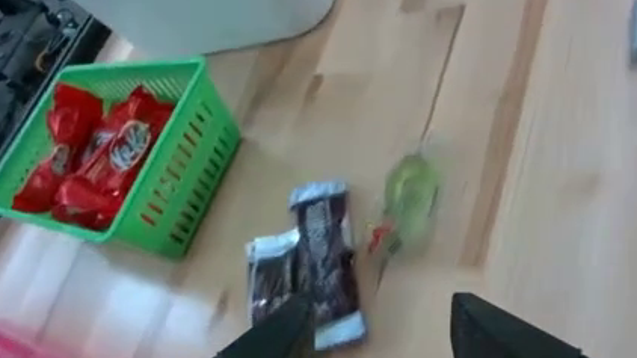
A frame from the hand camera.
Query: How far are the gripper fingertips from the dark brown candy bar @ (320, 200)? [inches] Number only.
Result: 5.4
